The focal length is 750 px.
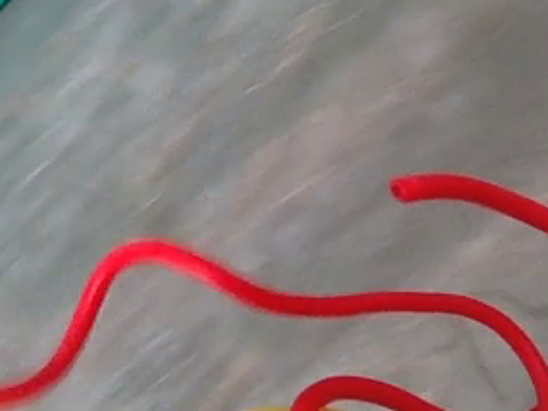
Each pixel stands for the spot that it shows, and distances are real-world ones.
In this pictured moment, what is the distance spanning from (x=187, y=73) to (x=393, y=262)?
78 mm

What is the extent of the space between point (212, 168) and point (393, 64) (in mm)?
54

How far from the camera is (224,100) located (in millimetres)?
194

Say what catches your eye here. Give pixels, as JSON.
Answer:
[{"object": "red cable", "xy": [345, 302]}]

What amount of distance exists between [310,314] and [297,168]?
0.113 feet

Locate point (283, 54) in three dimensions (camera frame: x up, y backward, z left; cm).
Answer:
(3.8, -18.6, -0.2)

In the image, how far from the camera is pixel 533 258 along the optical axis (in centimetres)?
14.7

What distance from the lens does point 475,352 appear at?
15.1 centimetres

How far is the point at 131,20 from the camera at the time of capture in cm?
21.5

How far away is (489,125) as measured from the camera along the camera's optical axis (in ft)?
0.511

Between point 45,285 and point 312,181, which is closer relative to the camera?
point 312,181

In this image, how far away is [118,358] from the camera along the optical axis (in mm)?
200

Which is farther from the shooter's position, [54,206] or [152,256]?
[54,206]

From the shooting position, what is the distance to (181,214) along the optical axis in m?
0.196

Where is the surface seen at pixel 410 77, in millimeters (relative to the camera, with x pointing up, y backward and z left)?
(29, -167, -31)

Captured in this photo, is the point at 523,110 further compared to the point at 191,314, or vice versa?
the point at 191,314

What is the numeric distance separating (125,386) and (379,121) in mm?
95

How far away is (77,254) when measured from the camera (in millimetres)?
213
